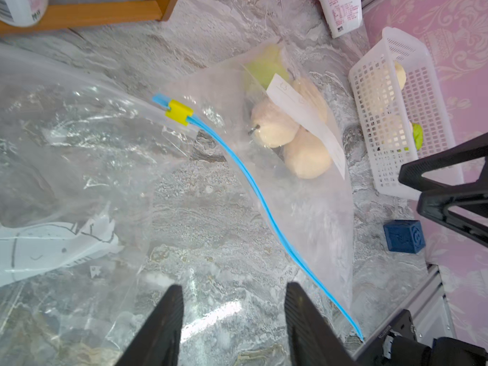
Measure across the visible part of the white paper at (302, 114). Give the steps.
True span ~ 13.9 cm
Opposite edges: (271, 81), (345, 161)
Apparent span = sqrt((345 - 271)**2 + (161 - 81)**2) = 109 px
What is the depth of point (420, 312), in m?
0.555
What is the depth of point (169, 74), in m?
0.321
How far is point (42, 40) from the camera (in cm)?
25.0
